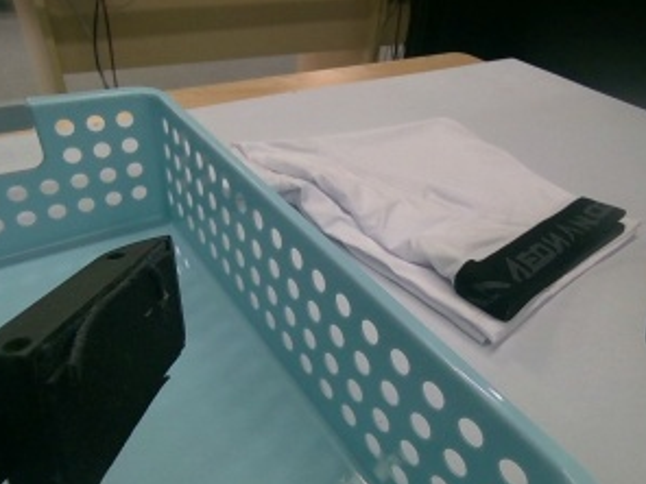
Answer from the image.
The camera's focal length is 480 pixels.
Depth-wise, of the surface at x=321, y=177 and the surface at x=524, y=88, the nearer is the surface at x=321, y=177.
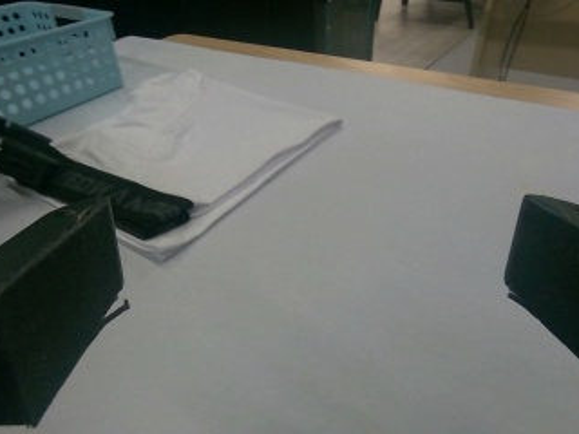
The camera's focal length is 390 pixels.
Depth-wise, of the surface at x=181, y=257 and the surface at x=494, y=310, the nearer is the surface at x=494, y=310.
